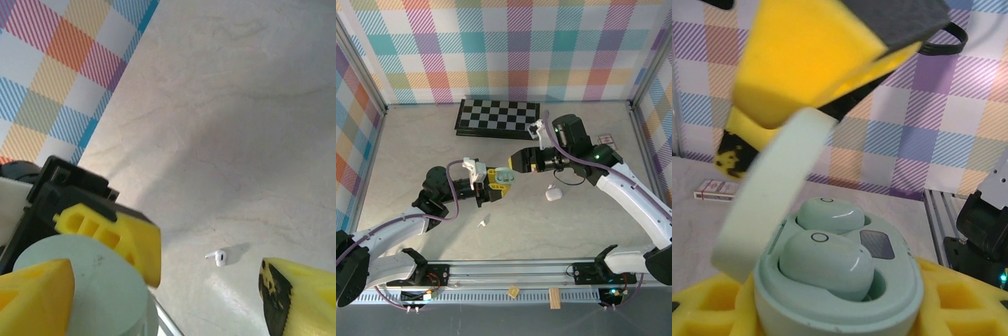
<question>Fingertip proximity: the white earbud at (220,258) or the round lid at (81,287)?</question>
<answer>The round lid.</answer>
